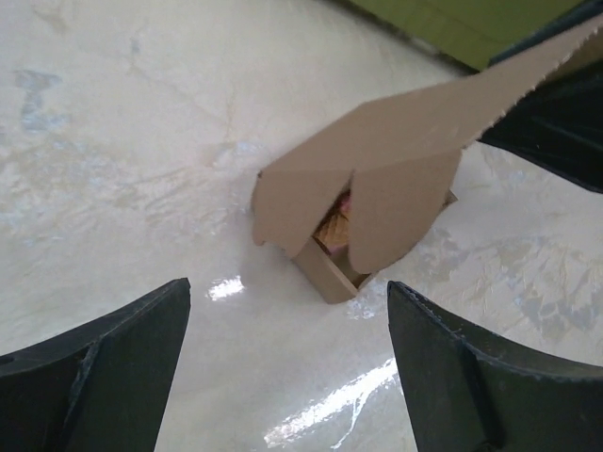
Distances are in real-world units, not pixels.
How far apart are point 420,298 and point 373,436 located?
0.650 feet

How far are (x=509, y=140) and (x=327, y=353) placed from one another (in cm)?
19.0

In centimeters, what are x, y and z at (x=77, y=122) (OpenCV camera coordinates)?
(-18.1, -8.4, 28.6)

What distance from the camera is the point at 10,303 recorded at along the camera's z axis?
9.52 inches

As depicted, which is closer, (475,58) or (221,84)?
(221,84)

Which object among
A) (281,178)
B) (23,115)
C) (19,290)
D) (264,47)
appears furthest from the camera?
(264,47)

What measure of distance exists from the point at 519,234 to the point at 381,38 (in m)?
0.245

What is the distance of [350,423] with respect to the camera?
0.268 meters

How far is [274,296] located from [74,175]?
0.176 meters

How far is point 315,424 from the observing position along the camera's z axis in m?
0.263

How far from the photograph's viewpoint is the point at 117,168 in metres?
0.284

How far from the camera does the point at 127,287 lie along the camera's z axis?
26.1 centimetres

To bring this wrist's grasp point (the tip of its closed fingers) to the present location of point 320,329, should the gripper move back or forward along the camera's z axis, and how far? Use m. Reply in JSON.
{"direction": "forward", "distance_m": 0.135}

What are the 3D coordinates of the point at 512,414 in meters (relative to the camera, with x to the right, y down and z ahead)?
(0.034, 0.031, 0.061)

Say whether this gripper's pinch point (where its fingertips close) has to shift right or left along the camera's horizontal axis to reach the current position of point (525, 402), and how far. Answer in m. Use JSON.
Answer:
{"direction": "right", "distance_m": 0.042}

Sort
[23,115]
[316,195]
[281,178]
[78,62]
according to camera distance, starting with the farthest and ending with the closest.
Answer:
[78,62] → [23,115] → [281,178] → [316,195]

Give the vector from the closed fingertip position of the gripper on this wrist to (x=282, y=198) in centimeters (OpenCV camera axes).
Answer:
(-0.6, -4.2, 6.1)

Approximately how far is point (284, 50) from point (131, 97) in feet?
0.482

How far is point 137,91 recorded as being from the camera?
30.5 cm

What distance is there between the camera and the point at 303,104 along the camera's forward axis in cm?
33.9

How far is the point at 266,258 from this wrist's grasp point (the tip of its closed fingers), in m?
0.144

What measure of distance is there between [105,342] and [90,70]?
0.299 m

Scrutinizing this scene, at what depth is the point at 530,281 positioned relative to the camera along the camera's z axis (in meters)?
0.340

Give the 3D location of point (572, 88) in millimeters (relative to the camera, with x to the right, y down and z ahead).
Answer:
(122, -65, 167)

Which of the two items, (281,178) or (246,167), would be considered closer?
(281,178)

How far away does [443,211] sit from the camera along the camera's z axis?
341mm

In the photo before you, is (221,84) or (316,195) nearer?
(316,195)
